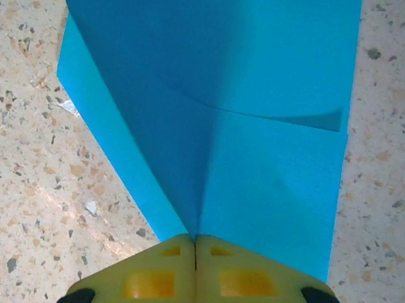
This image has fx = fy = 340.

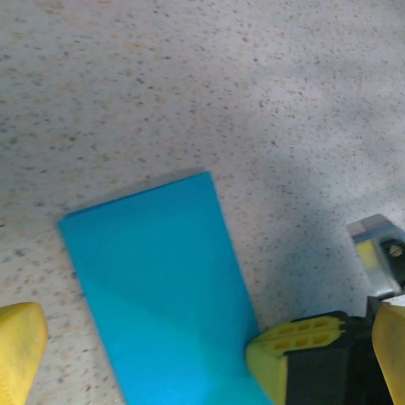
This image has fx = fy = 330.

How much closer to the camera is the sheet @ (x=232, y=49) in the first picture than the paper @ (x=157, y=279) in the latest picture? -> 0.093 meters.
